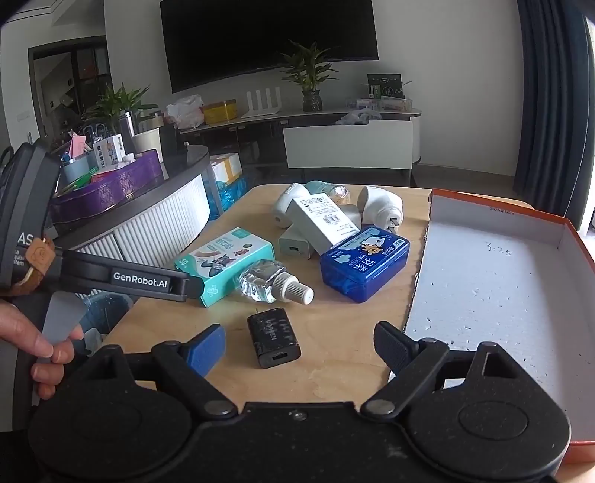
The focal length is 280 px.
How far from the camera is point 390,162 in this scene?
1127mm

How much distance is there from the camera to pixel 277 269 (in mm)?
259

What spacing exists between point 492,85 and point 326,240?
5.150 feet

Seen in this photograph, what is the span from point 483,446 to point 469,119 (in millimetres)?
1697

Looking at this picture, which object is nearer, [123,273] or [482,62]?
[123,273]

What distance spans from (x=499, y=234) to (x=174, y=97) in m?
2.030

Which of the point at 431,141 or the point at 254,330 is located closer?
the point at 254,330

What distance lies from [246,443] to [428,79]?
1658 mm

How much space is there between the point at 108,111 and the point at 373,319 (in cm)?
98.0

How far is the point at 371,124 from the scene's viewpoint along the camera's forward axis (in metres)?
1.043

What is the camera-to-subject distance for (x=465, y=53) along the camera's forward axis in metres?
0.964

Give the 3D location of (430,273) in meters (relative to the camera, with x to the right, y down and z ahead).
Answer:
(0.137, 0.013, 0.271)

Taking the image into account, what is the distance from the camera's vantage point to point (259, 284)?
25.0 centimetres

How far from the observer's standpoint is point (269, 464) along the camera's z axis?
4.0cm

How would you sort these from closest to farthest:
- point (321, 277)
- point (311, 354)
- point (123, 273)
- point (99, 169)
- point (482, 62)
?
point (123, 273) → point (311, 354) → point (321, 277) → point (99, 169) → point (482, 62)

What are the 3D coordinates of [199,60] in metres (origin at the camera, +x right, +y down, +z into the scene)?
(-0.641, -1.273, 1.330)

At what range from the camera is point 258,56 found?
4.123 feet

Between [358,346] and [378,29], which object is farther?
[378,29]

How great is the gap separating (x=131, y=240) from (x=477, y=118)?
5.556 feet

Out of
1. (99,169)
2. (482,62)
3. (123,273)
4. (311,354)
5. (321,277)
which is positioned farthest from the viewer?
(482,62)

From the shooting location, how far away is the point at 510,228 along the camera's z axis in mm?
300

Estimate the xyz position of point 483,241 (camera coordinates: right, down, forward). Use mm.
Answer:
(237, -25, 301)

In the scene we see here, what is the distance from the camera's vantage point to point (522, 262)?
0.847 feet
